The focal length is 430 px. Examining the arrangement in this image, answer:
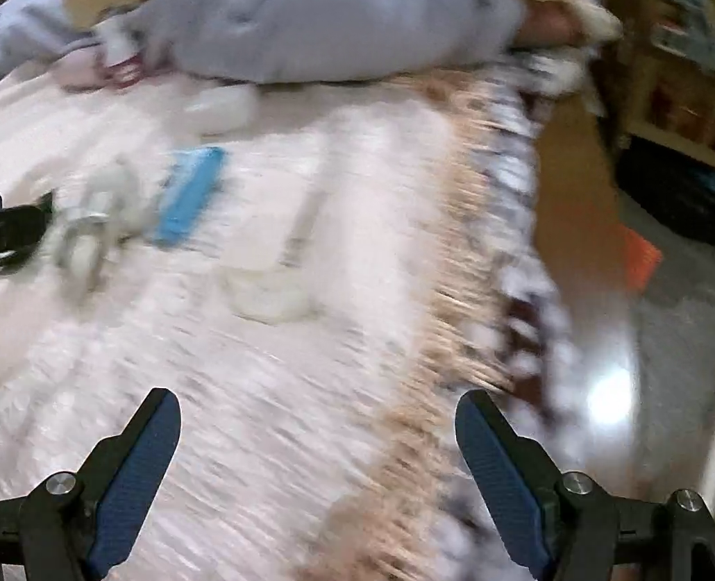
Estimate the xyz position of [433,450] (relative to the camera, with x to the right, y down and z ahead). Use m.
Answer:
(0.030, 0.061, 0.155)

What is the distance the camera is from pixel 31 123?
0.459 metres

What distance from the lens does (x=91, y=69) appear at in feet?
1.510

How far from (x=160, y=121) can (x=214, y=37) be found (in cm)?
11.6

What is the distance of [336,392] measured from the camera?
0.596 ft

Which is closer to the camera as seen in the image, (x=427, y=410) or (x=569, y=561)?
(x=569, y=561)

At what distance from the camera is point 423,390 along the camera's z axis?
0.578 feet

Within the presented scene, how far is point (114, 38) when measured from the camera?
420 mm

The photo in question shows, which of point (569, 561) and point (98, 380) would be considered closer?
point (569, 561)

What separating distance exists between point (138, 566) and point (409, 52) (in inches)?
14.66

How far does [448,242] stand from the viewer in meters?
0.222

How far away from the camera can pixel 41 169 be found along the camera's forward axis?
0.342 meters

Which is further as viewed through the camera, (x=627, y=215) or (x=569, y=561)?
(x=627, y=215)

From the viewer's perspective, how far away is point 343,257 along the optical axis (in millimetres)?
233

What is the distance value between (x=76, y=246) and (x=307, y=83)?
0.253m

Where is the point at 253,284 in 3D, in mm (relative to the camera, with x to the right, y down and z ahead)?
(-57, -3, 231)

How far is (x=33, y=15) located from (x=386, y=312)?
0.873 m

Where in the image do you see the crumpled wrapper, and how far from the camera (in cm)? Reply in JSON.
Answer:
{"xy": [100, 221], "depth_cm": 23.0}
